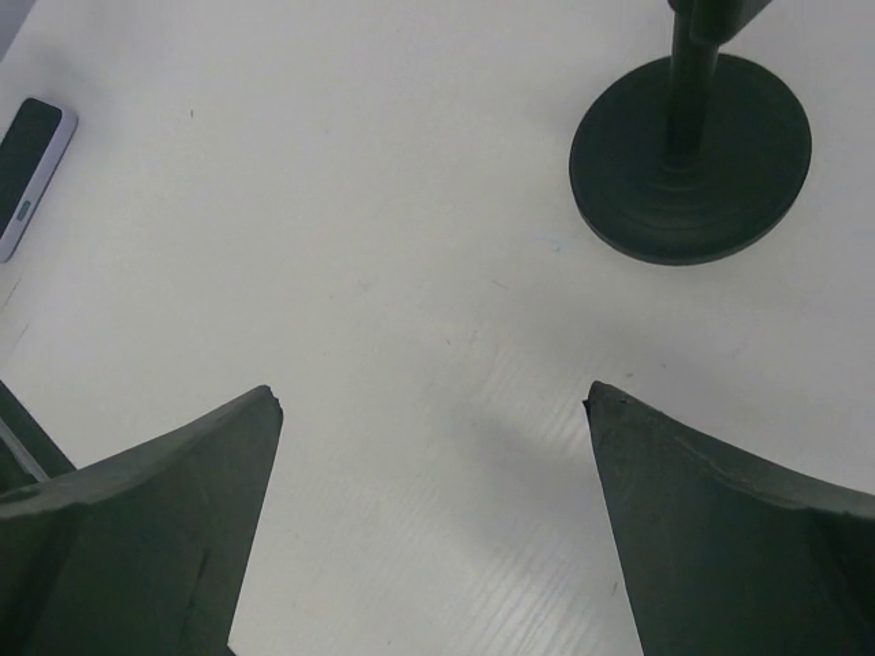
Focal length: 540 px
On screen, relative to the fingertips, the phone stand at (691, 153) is higher.
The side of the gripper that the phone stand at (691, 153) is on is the right.
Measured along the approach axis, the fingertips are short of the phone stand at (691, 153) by 15.1cm.
